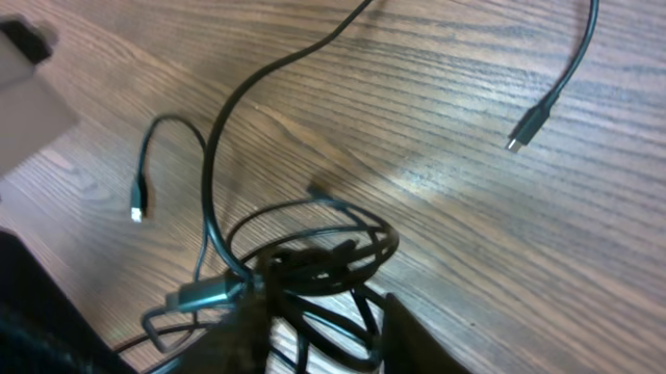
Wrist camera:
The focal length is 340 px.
Q: How much more forward travel do the fingers need to be level with the black plug located at (139, 187)? [mm] Digits only.
A: 248
Q: What is the lateral distance, with direction, from the gripper tips to the black plug located at (139, 187)? [mm] Digits only. Positive means right.
A: -202
